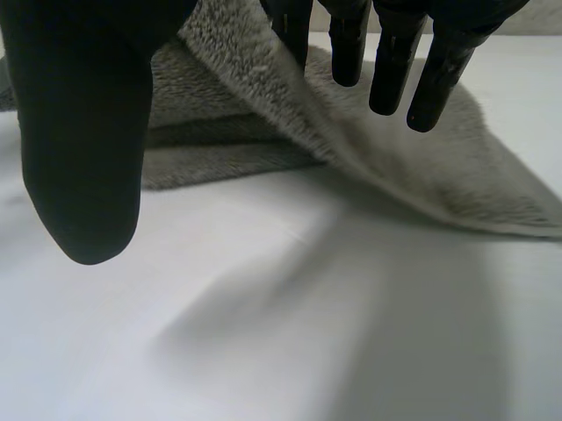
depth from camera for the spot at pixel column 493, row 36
22.7 in.
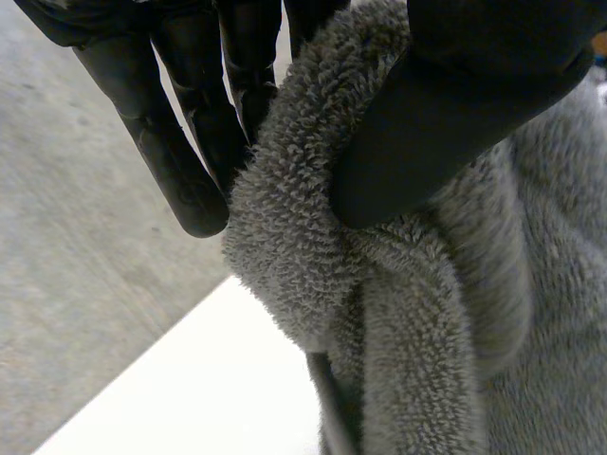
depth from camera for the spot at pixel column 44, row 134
21.6 in.
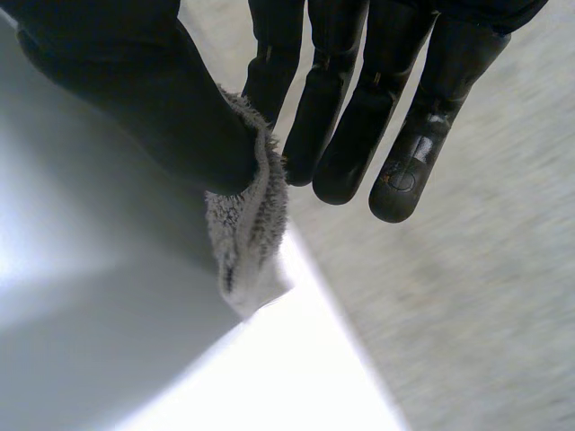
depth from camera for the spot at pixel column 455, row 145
21.6 in.
